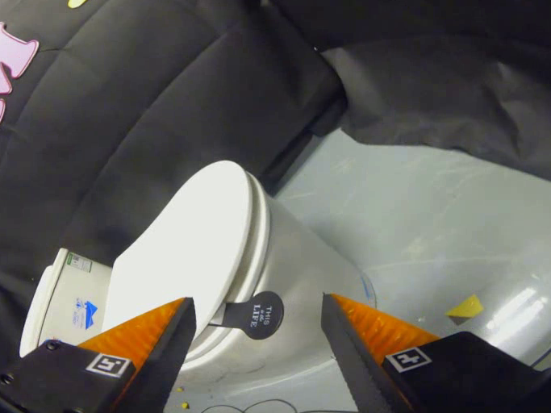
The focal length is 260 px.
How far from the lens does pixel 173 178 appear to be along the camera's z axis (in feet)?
2.858

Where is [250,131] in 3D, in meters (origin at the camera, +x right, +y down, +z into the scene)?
(-0.088, -0.309, 0.892)

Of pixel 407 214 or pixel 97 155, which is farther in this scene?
pixel 97 155

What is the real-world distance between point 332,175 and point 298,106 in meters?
0.340

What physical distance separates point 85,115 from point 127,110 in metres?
0.146

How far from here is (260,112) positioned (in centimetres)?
86.2

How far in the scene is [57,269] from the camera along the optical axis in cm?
43.1

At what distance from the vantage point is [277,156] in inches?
39.74

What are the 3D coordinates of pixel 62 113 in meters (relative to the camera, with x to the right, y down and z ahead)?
(-0.665, -0.318, 0.550)

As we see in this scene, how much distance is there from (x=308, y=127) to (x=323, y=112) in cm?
9.5

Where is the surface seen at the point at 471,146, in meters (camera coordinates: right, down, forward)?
(0.517, -0.162, 0.513)

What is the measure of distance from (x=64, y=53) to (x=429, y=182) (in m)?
1.126

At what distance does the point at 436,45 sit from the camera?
0.411 m

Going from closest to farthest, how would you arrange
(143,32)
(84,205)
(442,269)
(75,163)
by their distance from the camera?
(442,269) → (143,32) → (75,163) → (84,205)

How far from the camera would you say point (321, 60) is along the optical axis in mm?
820

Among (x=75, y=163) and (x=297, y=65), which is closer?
(x=75, y=163)

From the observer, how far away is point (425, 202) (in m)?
0.563

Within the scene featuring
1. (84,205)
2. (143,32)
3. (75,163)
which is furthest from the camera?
(84,205)

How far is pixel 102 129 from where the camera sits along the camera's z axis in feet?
2.146

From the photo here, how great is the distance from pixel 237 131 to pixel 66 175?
2.128 ft

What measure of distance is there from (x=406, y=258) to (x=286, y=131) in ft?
2.241

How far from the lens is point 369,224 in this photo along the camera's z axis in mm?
646

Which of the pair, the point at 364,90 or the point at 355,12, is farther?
the point at 364,90
